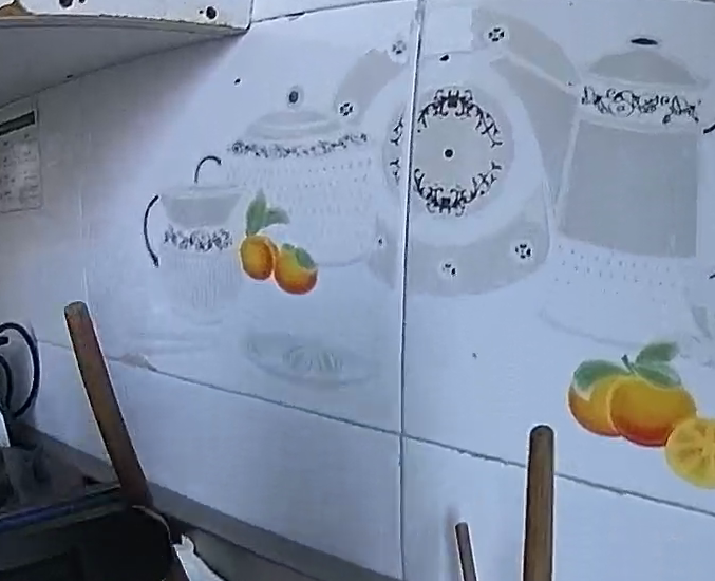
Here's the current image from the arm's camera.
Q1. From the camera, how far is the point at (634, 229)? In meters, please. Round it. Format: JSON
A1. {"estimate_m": 0.28}

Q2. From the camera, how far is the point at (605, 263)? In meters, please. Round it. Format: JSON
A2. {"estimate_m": 0.29}

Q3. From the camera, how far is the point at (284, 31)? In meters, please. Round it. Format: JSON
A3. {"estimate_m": 0.38}

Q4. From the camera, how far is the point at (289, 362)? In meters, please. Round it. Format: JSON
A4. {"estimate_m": 0.42}

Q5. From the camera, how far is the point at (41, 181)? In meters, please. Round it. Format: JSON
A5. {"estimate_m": 0.58}

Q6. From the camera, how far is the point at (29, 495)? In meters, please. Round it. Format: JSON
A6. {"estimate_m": 0.45}

